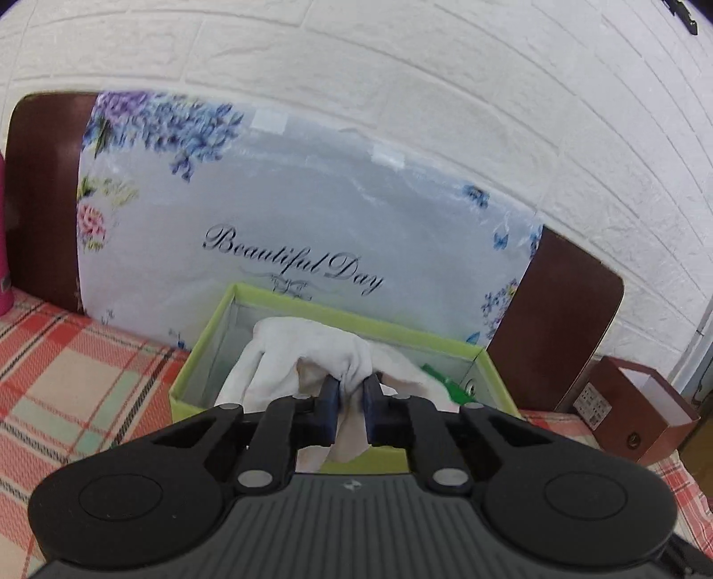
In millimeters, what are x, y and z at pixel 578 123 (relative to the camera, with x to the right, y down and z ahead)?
(264, -207, 277)

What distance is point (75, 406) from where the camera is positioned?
20.4 cm

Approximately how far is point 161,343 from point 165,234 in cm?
12.7

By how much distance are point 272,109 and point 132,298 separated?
24.1 cm

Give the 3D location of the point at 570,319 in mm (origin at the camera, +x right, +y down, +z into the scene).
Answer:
(292, 25, 372)

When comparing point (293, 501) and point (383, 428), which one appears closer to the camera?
point (293, 501)

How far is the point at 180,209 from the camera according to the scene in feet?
0.87

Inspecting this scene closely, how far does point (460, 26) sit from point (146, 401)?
1.522 feet

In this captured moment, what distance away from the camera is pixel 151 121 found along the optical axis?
0.23 metres

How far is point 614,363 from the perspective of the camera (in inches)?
15.98

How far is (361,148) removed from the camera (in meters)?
0.27

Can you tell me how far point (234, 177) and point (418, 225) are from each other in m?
0.17

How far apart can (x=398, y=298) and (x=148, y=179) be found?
27.1cm

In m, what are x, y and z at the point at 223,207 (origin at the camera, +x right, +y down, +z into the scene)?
(-0.114, -0.083, 0.271)

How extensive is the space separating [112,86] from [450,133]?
1.154ft

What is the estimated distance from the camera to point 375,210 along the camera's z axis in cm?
28.9

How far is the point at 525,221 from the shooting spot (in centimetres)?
30.8

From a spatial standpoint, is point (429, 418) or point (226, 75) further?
point (226, 75)

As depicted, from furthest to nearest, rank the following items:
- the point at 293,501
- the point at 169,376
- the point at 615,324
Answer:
the point at 615,324 > the point at 169,376 > the point at 293,501

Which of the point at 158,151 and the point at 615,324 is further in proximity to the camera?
the point at 615,324

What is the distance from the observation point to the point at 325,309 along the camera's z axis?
320mm

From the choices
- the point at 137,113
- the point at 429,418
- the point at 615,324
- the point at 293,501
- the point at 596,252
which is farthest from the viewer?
the point at 615,324

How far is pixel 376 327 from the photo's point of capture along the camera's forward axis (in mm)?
331
